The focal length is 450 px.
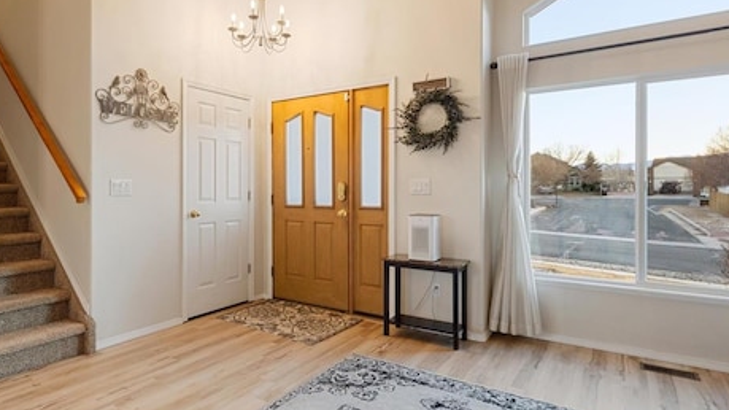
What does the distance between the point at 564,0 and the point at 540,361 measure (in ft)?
9.24

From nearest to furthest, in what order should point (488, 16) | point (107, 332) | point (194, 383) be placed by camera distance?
1. point (194, 383)
2. point (107, 332)
3. point (488, 16)

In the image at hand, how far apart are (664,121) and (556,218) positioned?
1006 millimetres

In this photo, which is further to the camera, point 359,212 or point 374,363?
point 359,212

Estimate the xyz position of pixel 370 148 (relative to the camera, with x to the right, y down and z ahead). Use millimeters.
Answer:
(38, -529, 4296)

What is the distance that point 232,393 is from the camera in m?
2.66

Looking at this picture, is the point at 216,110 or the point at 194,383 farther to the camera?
the point at 216,110

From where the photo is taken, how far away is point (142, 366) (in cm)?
297

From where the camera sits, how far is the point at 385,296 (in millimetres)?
3835

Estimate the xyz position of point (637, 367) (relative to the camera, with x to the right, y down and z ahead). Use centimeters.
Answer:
(184, 111, 338)

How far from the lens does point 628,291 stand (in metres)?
3.64

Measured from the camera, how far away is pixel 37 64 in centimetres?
354

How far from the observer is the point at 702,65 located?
134 inches

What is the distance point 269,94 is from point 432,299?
268 cm

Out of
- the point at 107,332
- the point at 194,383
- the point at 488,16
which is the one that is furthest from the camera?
the point at 488,16

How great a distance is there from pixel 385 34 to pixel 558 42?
55.3 inches

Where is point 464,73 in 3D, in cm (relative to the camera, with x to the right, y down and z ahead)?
(79, -106, 381)

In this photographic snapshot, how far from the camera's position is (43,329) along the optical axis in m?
2.96

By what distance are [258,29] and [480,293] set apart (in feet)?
10.9

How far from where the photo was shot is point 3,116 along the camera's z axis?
12.7 ft

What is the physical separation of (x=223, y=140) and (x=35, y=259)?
1.93 meters

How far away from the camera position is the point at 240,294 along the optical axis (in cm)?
464
